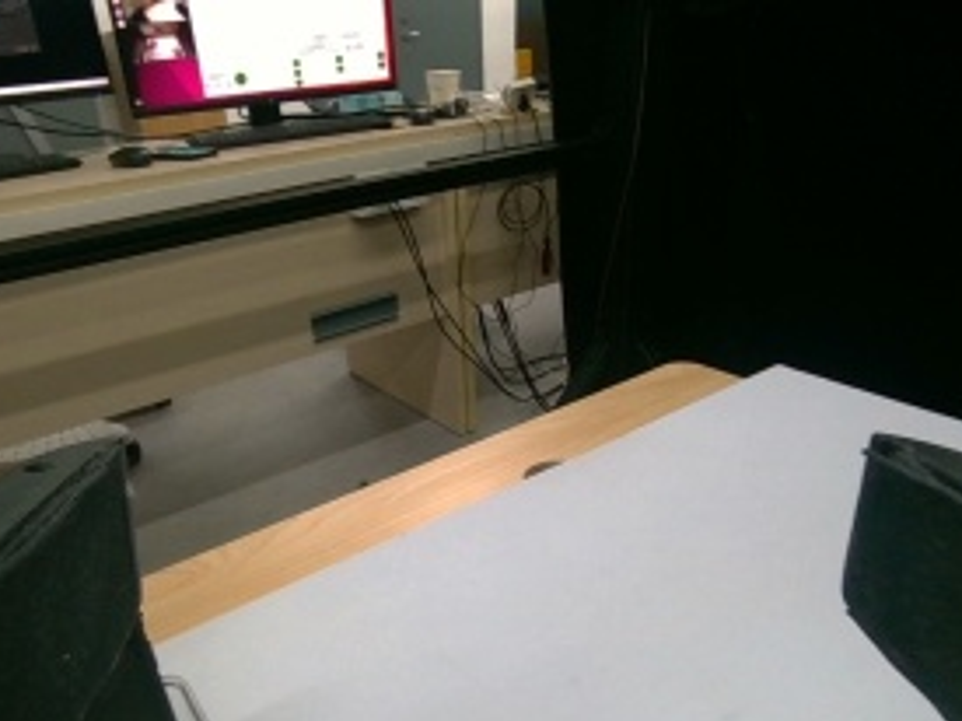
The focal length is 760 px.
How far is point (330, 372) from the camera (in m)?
2.327
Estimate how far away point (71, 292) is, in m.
1.300
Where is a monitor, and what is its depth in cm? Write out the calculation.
Pixel: (211, 54)
Edge pixels: (120, 63), (393, 63)
Apparent size = 393 − 120 = 273 px
Real size ≈ 58.8 cm
Depth = focal length × real size ÷ apparent size = 760 × 58.8 ÷ 273 = 163.7 cm
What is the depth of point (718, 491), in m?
0.502
